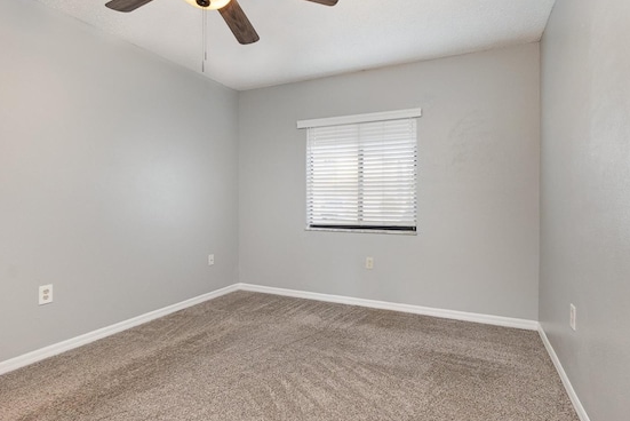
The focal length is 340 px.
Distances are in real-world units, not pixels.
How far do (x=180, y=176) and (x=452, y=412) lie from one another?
9.59 ft

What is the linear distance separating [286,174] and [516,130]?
2.28 metres

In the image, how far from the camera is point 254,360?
229 centimetres

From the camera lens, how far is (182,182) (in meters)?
3.40

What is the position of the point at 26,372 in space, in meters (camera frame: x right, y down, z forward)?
(-1.75, 0.99, 2.20)

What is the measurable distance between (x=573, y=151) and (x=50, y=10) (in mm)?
3376

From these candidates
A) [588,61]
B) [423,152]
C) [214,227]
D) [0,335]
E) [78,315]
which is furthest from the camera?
[214,227]

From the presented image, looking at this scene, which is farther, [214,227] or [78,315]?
[214,227]

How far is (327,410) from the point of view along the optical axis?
1.73 metres

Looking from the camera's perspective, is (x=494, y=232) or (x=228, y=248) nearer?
(x=494, y=232)

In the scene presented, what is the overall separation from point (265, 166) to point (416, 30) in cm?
212

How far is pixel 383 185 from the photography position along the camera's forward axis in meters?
3.36

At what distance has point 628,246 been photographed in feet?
3.69

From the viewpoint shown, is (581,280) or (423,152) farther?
(423,152)

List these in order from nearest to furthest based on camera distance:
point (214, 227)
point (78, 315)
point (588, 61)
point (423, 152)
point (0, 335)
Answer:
point (588, 61) < point (0, 335) < point (78, 315) < point (423, 152) < point (214, 227)

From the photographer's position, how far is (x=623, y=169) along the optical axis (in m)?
1.16

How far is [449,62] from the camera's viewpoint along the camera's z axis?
301 cm

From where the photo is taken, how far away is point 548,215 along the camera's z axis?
2353 mm

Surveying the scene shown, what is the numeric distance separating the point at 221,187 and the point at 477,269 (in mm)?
2742

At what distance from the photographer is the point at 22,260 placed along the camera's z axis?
2.29 metres

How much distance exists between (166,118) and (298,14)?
160 centimetres

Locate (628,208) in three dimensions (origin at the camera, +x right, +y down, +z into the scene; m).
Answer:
(1.08, -0.01, 1.13)

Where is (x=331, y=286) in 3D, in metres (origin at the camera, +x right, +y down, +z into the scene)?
(0.17, 0.80, 3.62)
